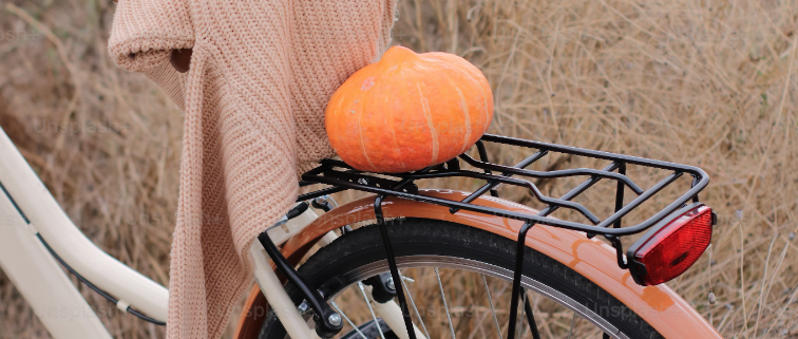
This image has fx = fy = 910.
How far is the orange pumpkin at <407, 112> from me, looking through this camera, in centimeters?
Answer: Roughly 92.9 cm from the viewpoint.
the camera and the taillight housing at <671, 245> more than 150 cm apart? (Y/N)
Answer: N
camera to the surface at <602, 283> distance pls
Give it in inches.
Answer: It's roughly 34.3 in from the lens.
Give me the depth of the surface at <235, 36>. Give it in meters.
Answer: I'd estimate 0.938 m.
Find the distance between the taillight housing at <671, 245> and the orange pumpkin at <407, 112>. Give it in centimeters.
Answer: Straight line: 28.9 cm.
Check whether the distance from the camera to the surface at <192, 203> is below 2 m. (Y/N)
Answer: Y
